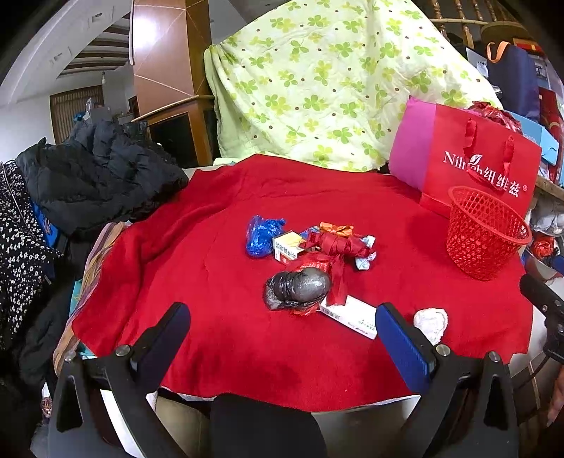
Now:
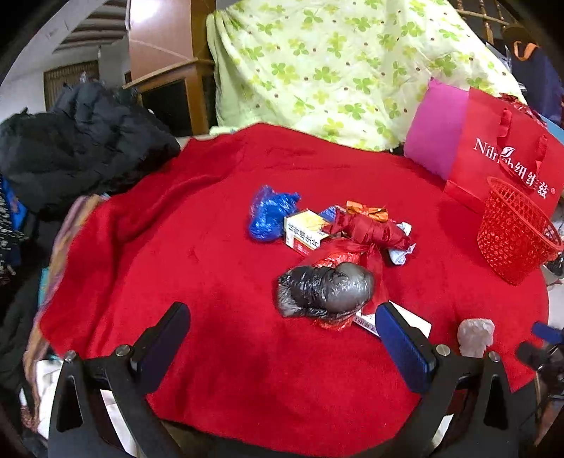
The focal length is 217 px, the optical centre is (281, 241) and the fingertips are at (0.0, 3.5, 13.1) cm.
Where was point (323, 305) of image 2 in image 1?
[294, 298]
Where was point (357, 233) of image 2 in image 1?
[325, 247]
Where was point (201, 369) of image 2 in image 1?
[208, 354]
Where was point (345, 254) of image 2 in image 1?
[315, 262]
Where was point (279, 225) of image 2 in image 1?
[269, 244]
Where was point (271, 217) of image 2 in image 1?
[263, 238]
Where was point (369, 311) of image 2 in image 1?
[331, 303]
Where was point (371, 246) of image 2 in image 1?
[336, 256]
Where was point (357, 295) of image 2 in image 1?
[315, 288]
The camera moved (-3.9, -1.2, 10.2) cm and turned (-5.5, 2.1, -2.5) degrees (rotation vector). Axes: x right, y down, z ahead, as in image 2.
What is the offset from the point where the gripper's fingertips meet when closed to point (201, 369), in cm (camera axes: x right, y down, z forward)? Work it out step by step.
Match in image 1: (208, 354)
Lens distortion: too large to triangulate
Depth ~ 21.5 cm
Right of the camera ~ -9.7 cm
Down from the camera ~ 15.3 cm
From the fingertips = (right, down, depth) - fingertips = (-9.7, 15.3, 21.5) - (0.0, 3.5, 13.1) = (-9.7, 11.8, 8.4) cm
Would the fingertips close on that exact spot? no
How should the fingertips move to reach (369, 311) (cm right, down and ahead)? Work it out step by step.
Match in image 1: (331, 303)
Lens distortion: too large to triangulate
Depth ~ 22.1 cm
Right of the camera ~ 9.9 cm
Down from the camera ~ 7.9 cm
From the fingertips = (right, down, depth) - fingertips = (9.9, 7.9, 22.1) - (0.0, 3.5, 13.1) = (9.9, 4.4, 9.0) cm
Would the fingertips close on that exact spot? no
